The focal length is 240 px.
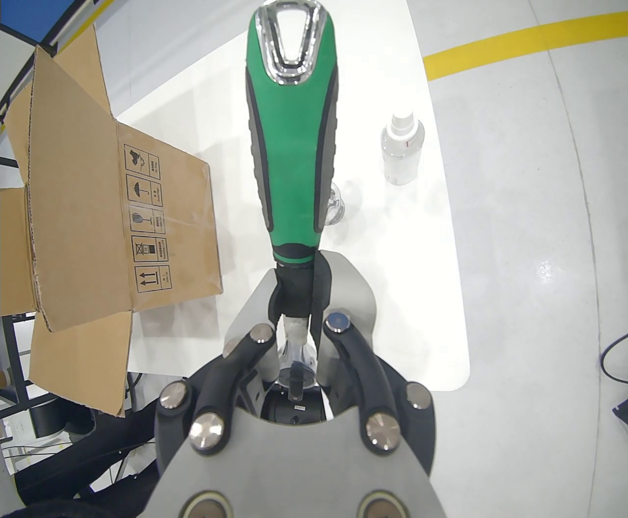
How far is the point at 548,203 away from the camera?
2.311ft

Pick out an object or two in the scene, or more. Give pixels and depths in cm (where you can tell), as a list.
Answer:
- small clear spray bottle (401, 147)
- handle (292, 144): 7.5 cm

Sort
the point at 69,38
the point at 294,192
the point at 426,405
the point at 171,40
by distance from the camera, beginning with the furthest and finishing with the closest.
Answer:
1. the point at 69,38
2. the point at 171,40
3. the point at 294,192
4. the point at 426,405

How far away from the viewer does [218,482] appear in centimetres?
4.9

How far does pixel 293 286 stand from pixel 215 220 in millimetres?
352

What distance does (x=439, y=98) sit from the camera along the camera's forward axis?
31.91 inches

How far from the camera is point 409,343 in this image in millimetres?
312

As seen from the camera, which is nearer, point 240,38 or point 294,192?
point 294,192

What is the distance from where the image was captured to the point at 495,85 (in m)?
0.739

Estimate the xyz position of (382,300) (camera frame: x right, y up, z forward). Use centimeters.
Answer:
(10.7, -5.2, 32.3)

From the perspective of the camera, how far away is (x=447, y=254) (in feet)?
0.953

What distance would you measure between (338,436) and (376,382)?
0.017 m

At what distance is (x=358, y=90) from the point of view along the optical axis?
1.034ft

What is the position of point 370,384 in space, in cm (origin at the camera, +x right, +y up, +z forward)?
(1.8, -3.4, 6.6)

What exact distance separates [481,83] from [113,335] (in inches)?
48.18

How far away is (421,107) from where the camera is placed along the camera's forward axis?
28.8 cm

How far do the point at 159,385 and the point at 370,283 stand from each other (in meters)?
1.604

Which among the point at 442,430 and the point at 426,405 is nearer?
the point at 426,405
